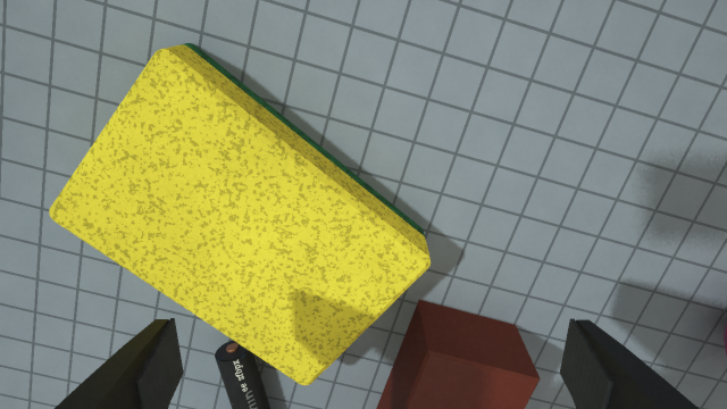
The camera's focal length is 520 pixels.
Q: I need to know: is the surface at [650, 120] over 220 mm from the camera? Answer yes or no.
A: no
Q: Please tell me the depth of the battery @ [241, 376] as seen from the camera.
A: 198 mm
Q: Range to the surface at [97, 46]?
A: 167 mm
Q: Which of the surface at [261, 3] and the surface at [272, 375] is at the front, depth-wise?
A: the surface at [261, 3]
Q: Depth estimate for the sponge @ [240, 216], please.
A: 161 mm
Q: Give the depth of the surface at [382, 235] relative to the camera.
A: 163 mm
Q: The surface at [198, 249]: less than 70 mm from camera? Answer yes or no.
A: no
Q: Given 400 mm, is the surface at [461, 118] nearer the camera than that? Answer yes or no.
A: yes
